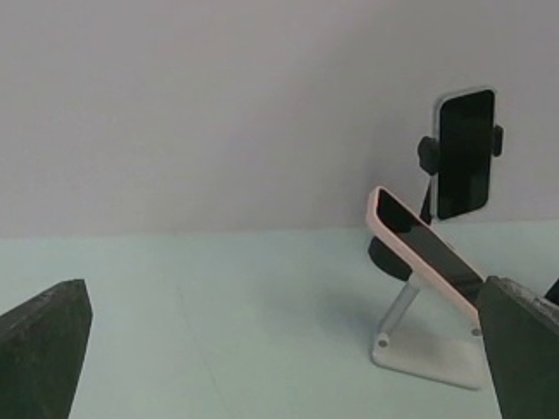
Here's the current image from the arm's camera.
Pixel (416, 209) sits 0.911 m from the camera.
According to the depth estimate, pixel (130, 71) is 0.692 m from the camera.
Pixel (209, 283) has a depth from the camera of 0.724 m.
